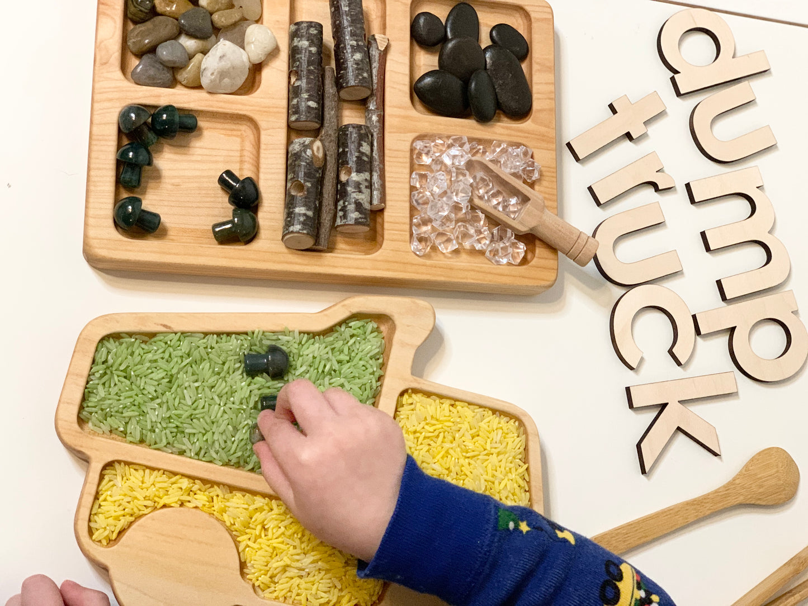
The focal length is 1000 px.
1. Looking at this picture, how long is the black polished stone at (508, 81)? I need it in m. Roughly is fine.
0.04
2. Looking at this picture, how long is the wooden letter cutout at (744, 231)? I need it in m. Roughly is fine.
0.06
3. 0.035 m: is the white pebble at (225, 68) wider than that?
No.
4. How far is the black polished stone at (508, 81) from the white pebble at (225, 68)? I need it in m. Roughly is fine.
0.14
